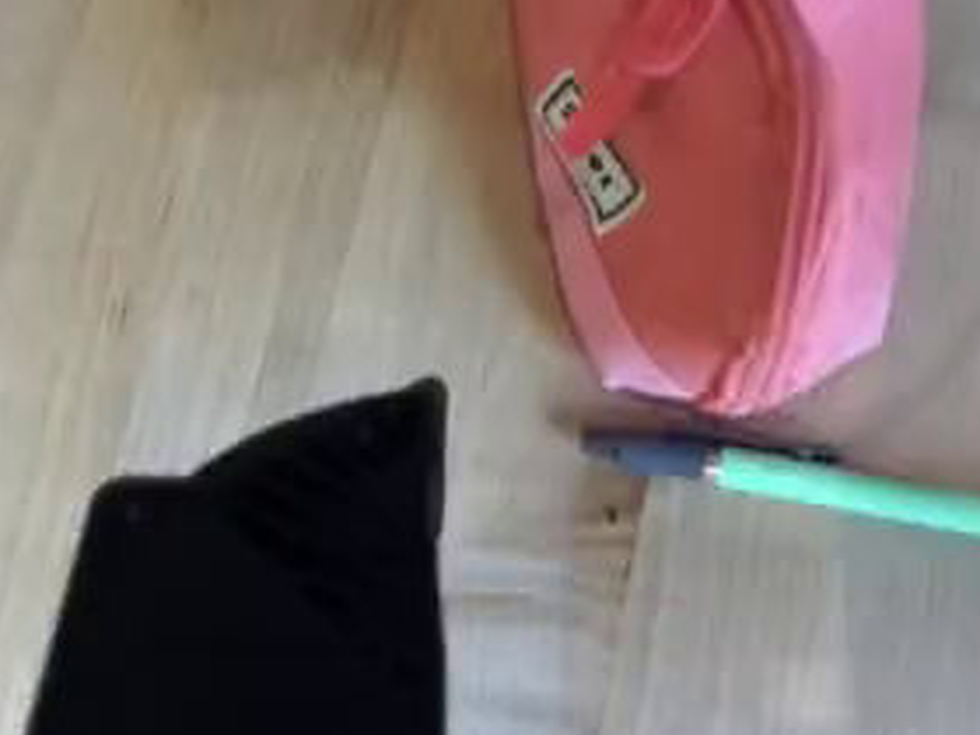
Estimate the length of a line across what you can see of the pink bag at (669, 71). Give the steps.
Physical size ~ 9.5 cm
Endpoints: (519, 64), (921, 83)
Apparent size = sqrt((921 - 519)**2 + (83 - 64)**2) = 402 px
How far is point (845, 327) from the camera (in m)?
0.301
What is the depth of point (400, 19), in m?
0.359
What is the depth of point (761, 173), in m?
0.278
